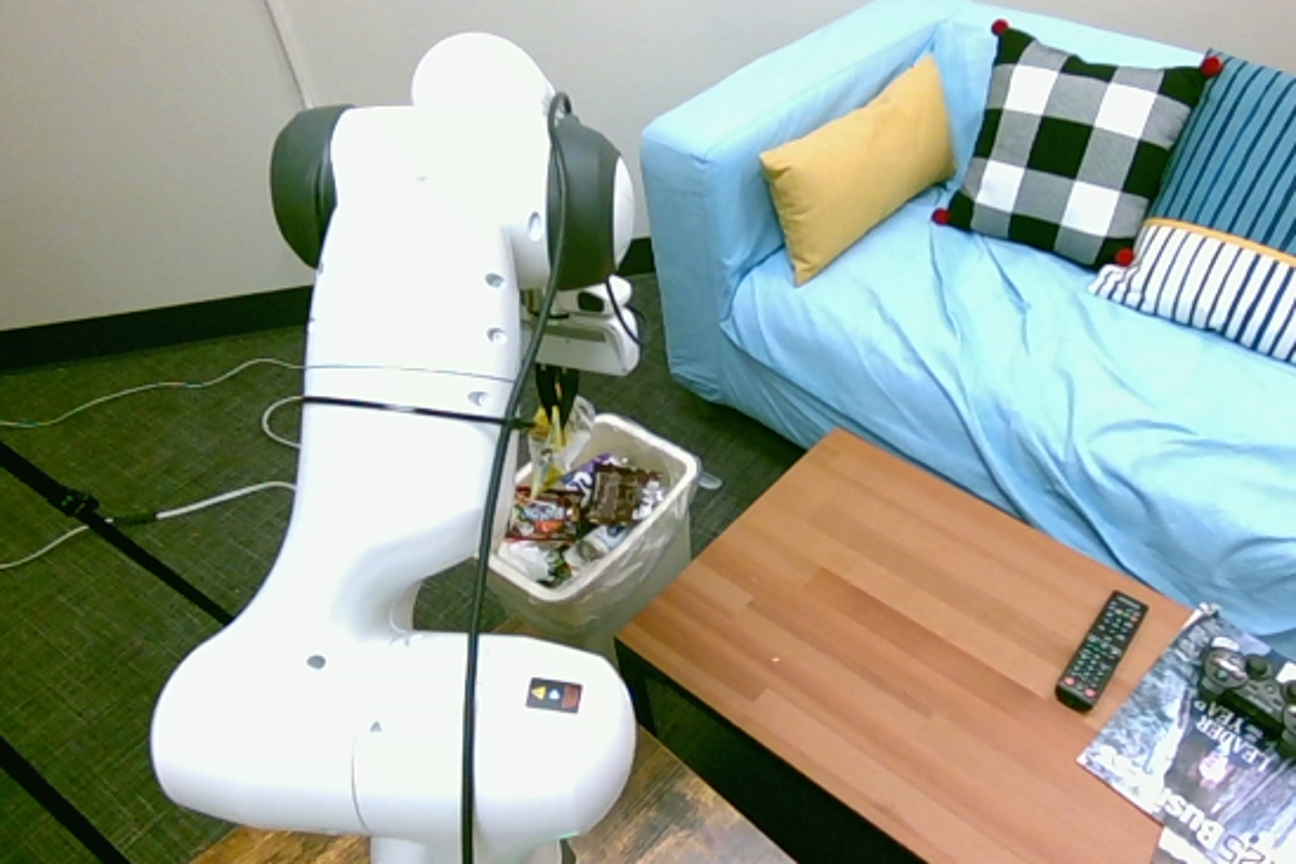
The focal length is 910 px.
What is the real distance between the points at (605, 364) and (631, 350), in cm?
3.6
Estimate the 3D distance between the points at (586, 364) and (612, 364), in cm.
3.4
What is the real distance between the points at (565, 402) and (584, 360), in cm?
7.3
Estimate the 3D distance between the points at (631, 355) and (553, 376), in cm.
11.1
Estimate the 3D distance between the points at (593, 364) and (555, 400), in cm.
8.3
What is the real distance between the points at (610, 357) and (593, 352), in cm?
2.1
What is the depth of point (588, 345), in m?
1.093
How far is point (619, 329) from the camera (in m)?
1.066
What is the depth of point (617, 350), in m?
1.084
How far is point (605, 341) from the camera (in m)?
1.088
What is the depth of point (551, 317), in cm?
107.6
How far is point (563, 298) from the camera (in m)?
1.047
